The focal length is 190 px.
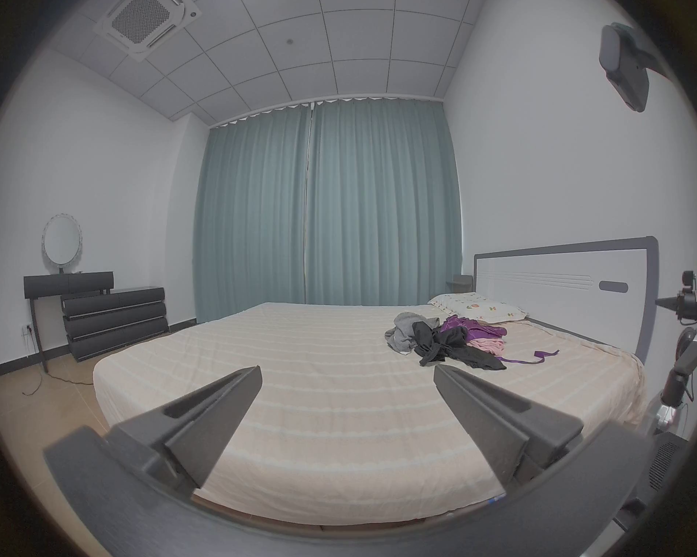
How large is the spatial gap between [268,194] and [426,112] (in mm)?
2200

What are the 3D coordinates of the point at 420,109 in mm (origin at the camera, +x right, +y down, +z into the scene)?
(894, -2098, 1770)

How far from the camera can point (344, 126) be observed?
185.8 centimetres

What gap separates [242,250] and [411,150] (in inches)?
88.42

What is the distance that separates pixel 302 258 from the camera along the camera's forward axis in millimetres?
1963

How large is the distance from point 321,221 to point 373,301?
3.273 feet

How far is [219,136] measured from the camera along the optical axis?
199.4 centimetres

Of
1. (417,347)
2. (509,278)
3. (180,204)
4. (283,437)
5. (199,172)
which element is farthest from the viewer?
(199,172)

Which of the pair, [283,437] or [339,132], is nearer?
[283,437]

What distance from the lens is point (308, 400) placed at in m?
0.420

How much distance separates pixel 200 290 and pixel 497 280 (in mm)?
3237

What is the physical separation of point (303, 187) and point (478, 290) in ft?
6.640

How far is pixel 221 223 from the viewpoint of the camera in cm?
203.4

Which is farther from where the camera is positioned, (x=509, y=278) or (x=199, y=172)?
(x=199, y=172)

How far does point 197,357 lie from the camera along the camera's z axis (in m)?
0.553

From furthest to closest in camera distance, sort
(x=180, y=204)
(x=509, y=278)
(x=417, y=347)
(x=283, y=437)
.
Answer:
(x=180, y=204), (x=509, y=278), (x=417, y=347), (x=283, y=437)

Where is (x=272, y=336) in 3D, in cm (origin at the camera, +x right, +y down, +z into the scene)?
(-35.9, 27.4, 84.4)

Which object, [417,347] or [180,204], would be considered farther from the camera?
[180,204]

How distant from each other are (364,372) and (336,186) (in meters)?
1.864

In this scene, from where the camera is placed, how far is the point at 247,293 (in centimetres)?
203.9

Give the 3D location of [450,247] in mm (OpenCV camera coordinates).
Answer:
(1108, -336, 1894)

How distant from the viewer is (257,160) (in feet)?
6.415

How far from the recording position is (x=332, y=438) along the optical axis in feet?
0.989
